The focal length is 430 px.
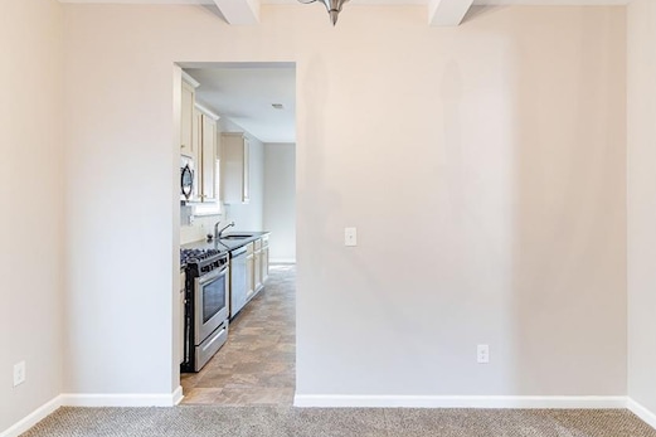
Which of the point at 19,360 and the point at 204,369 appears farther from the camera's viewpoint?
the point at 204,369

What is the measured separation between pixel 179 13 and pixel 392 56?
55.2 inches

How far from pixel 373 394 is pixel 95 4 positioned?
10.1 feet

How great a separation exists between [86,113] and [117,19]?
642mm

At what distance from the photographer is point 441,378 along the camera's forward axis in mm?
2724

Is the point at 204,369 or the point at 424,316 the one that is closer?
the point at 424,316

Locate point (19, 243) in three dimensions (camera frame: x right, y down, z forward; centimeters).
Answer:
(-173, 14, 251)

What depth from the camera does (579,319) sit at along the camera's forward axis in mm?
2660

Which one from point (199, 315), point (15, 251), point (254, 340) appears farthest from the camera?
point (254, 340)

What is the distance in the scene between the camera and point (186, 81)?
3.93 meters

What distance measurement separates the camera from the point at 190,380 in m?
3.29

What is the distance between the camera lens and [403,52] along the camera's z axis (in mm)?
2748

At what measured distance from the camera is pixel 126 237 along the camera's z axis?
285 centimetres

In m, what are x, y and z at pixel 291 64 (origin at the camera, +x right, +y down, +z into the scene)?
(-0.24, -1.01, 2.84)

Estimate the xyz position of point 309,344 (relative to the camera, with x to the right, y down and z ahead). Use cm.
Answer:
(-12, 82, 279)

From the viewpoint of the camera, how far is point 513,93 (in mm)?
2692

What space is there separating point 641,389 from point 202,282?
10.3ft

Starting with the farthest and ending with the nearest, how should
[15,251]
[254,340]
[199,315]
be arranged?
[254,340] > [199,315] > [15,251]

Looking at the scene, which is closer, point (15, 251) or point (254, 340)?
point (15, 251)

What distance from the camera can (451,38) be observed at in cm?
272

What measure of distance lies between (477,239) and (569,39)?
4.65 feet

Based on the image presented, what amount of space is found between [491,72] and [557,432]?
221 centimetres

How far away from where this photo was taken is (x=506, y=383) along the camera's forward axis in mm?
2695
